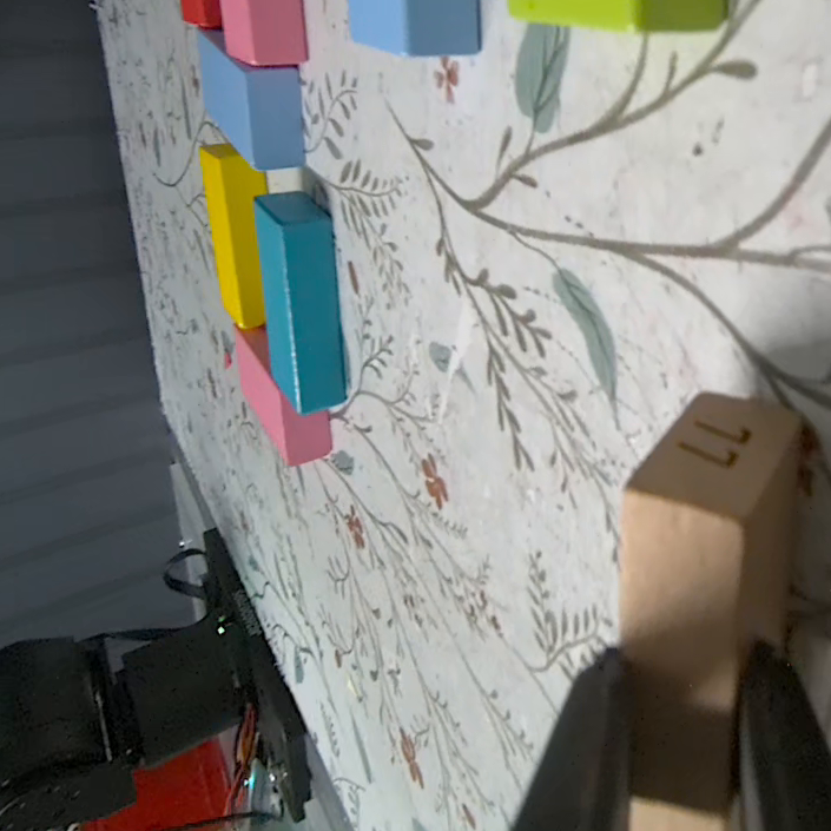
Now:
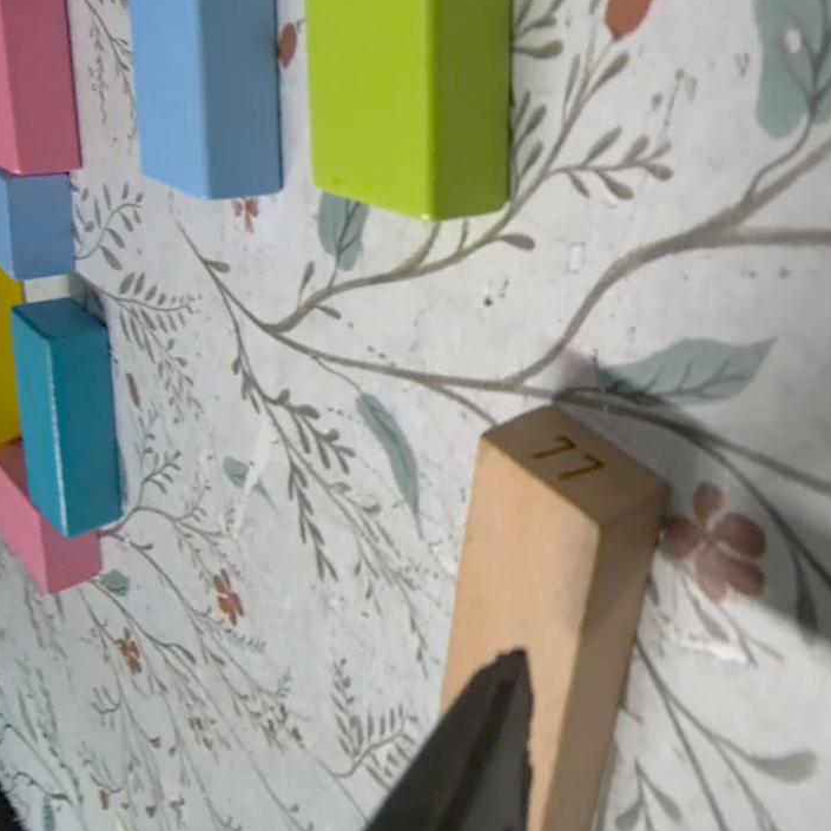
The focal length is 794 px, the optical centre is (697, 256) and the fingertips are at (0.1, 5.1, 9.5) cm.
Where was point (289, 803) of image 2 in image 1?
[488, 688]
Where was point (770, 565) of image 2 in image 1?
out of view
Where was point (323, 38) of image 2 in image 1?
out of view
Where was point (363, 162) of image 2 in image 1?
out of view
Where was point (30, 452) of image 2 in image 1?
[271, 336]
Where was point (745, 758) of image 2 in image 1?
out of view
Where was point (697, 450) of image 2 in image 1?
out of view
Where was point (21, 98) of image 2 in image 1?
out of view
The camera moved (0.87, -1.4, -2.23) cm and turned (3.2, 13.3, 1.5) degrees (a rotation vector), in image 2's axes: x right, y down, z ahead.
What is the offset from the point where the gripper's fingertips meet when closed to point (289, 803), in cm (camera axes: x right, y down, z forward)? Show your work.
In image 1: (488, 688)
Lens distortion: small
Without the rotation = (488, 688) rotated by (-3.2, -13.3, -1.5) degrees = (276, 802)
Disparity in x = 276 − 289 = -13 px
Pixels from centre = 276 − 697 = -421 px
Depth = (focal length × move right − pixels from centre × move ahead) ÷ disparity = (794 × 0.87 − (-421) × (-2.23)) ÷ (-13) = (690.78 − 938.83) ÷ (-13) = -248.05 ÷ (-13) = 19.1 cm
Right of the camera ≈ -9.8 cm
Down from the camera ≈ 12.3 cm
Offset = (right, down, depth) − fingertips = (-9.8, 12.3, 19.1) − (0.1, 5.1, 9.5) = (-9.9, 7.2, 9.6) cm
If I closed now, would that point be between the fingertips? no
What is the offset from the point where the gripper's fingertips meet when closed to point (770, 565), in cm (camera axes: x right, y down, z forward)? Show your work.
In image 1: out of view, so can't triangulate
Depth ≈ 10.4 cm
Right of the camera ≈ 1.0 cm
Down from the camera ≈ 3.8 cm
Offset = (right, down, depth) − fingertips = (1.0, 3.8, 10.4) − (0.1, 5.1, 9.5) = (0.9, -1.3, 0.9) cm
If I closed now, would that point be between the fingertips? maybe
